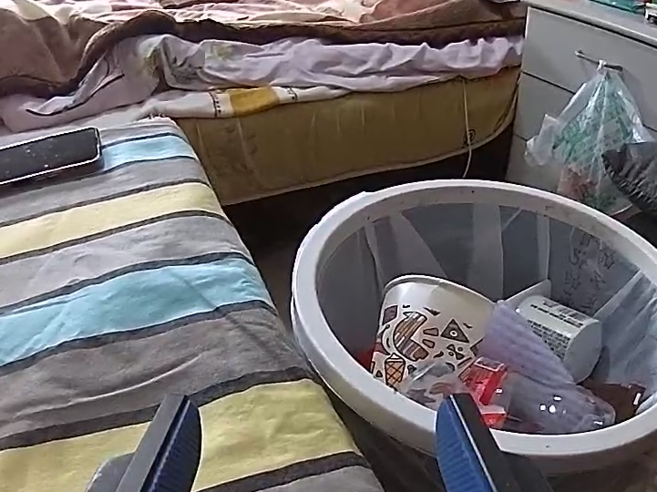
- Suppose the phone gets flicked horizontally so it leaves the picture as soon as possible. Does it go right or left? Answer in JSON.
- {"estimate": "left"}
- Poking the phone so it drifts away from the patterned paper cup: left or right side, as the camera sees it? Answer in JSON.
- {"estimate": "right"}
